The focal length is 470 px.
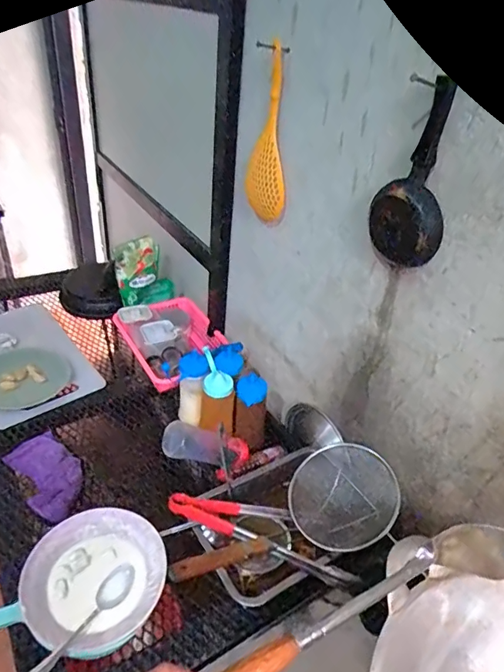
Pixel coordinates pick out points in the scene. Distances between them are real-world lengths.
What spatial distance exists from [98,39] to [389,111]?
1497 mm

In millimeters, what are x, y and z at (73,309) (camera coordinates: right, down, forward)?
(-531, -79, 1398)

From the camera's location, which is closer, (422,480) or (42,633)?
(42,633)

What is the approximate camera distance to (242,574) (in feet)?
2.60

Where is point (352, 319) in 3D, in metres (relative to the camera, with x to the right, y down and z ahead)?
(0.178, -0.030, 0.836)

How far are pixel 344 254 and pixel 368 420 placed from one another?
30.3 cm

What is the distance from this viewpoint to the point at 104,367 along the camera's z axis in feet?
4.08

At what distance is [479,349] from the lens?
0.63 m

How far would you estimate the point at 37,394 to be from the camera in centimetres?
107.2

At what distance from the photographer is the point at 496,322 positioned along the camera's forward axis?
597 mm

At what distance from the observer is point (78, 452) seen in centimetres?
101.1

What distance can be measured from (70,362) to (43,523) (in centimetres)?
42.0

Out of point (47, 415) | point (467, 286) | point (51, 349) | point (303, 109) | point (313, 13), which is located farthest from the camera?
point (51, 349)

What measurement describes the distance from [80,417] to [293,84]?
81.9cm

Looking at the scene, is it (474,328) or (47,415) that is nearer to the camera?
(474,328)

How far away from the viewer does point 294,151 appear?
0.84 metres

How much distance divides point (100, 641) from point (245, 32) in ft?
3.38

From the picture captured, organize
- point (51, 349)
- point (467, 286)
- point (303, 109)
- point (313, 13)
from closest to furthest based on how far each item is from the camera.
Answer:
point (467, 286)
point (313, 13)
point (303, 109)
point (51, 349)

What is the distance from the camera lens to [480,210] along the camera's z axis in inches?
22.58

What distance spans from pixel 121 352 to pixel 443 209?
93.6cm

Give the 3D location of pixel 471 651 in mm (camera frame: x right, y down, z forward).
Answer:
(264, 380, 566)

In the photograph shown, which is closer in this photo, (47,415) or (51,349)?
(47,415)

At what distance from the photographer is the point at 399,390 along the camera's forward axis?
77.5cm
